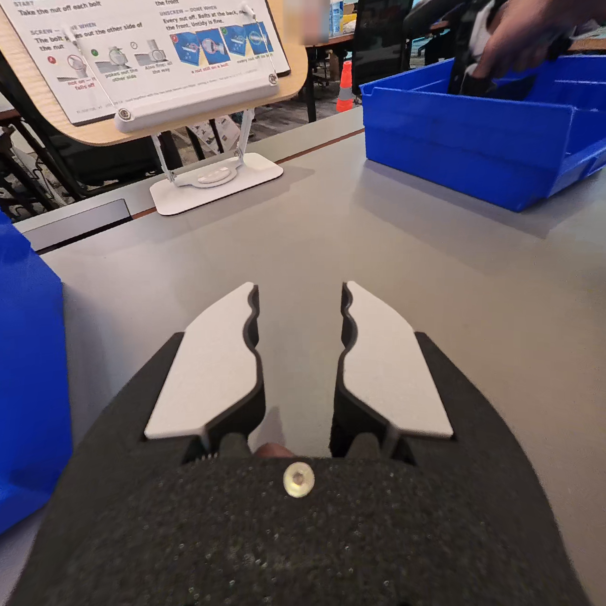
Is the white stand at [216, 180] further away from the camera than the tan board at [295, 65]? yes
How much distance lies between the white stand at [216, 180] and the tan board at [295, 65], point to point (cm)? My estimate is 20.6 centimeters.
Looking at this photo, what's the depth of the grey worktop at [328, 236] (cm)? About 30.9 centimeters.
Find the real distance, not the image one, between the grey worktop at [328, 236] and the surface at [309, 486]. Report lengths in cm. About 28.6 centimeters.
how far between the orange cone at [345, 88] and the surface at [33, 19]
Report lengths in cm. My estimate is 172.3 centimeters.
